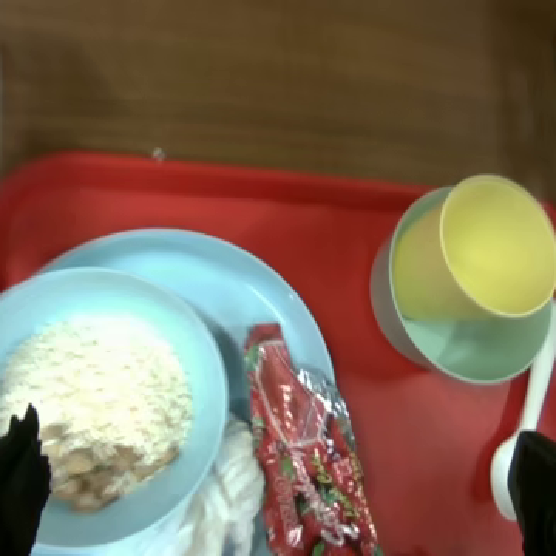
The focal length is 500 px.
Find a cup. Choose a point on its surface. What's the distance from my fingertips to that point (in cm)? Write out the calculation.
Where the fingertips would meet: at (273, 457), depth ≈ 9.5 cm
Cup: at (474, 264), depth ≈ 26.6 cm
Forward = object depth - fingertip depth = 26.6 - 9.5 = 17.1 cm
Right of the fingertips ≈ 10.5 cm
Down from the fingertips ≈ -4.2 cm
Distance = √(forward² + right² + down²) = √(17.1² + 10.5² + (-4.2)²) = 20.5 cm
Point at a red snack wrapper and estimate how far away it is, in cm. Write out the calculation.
Position in the image: (317, 515)
Opposite edges: (256, 456), (350, 432)
Apparent span = √((350 - 256)² + (456 - 432)²) = 97 px
Physical span ≈ 5.2 cm
Depth = focal length · physical span / apparent span = 500 · 5.2 / 97 = 26.8 cm
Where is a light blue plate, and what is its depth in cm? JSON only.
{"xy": [238, 294], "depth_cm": 29.4}
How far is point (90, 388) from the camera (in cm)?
25.2
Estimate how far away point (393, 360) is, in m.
0.323
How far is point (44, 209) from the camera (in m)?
0.274
